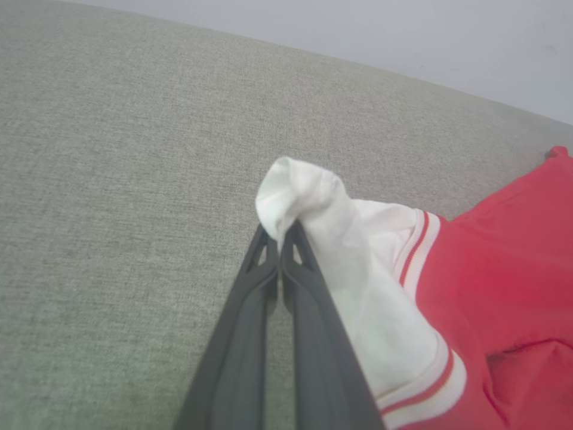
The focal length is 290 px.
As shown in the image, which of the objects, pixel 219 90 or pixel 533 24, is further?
pixel 533 24

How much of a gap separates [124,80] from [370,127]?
8.22 inches

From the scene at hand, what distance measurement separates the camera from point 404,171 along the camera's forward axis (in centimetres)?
23.1

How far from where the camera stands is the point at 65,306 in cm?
12.5

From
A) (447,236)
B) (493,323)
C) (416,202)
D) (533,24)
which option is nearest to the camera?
(493,323)

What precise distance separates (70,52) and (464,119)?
39.9cm

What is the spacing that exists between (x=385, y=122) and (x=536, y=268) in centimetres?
16.8

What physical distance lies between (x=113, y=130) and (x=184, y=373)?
0.509 feet

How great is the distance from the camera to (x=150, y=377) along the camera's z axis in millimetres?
119

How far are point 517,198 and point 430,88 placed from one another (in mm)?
202

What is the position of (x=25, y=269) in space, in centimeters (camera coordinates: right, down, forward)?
(-11.6, 2.4, 12.9)

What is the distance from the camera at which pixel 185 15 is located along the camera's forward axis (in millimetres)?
477

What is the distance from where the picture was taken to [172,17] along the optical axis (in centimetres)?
47.6

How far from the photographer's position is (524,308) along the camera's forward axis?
178mm

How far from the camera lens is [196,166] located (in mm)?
186

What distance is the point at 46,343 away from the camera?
11.6 centimetres

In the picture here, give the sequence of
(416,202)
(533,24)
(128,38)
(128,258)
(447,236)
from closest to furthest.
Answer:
(128,258), (447,236), (416,202), (128,38), (533,24)

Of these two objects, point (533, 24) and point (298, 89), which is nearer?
point (298, 89)

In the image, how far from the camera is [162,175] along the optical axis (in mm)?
175

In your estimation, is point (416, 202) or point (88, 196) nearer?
point (88, 196)

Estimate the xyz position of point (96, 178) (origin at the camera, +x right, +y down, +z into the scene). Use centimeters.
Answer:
(-10.7, -2.1, 16.4)

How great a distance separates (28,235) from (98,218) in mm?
31

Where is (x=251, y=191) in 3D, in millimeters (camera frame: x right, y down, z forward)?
(-22, -15, 184)
